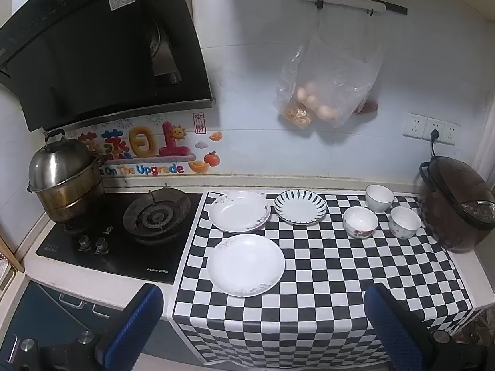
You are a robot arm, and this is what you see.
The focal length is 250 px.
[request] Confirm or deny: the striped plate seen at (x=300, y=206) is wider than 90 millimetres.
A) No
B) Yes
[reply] B
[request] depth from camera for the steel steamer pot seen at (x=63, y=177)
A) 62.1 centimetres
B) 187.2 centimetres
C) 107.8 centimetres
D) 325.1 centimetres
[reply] A
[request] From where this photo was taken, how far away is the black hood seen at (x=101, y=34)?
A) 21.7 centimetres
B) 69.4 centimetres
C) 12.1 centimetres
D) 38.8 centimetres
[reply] D
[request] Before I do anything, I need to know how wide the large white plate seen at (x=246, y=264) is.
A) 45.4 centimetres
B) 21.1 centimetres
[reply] B
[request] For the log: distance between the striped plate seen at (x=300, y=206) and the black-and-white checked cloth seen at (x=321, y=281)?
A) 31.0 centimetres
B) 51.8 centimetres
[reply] A
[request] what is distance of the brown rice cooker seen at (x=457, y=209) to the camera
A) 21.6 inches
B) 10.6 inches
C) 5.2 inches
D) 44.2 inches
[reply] A
